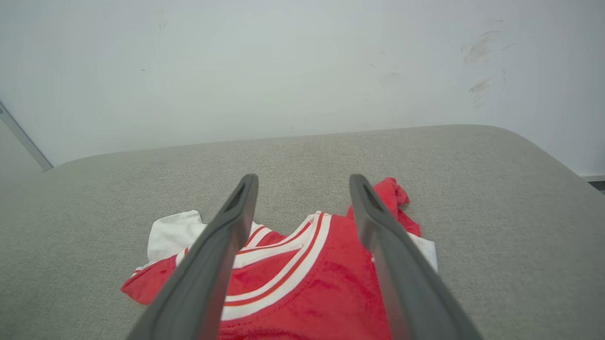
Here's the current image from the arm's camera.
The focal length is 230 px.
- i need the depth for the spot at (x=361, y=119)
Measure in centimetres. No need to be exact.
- 62 cm.
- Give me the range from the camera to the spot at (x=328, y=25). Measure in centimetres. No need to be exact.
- 51 cm.
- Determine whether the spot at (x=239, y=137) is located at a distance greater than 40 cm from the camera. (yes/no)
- Yes.
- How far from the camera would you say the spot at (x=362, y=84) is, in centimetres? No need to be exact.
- 57 cm.
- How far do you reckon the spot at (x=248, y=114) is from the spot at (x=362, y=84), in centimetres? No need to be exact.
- 31 cm.
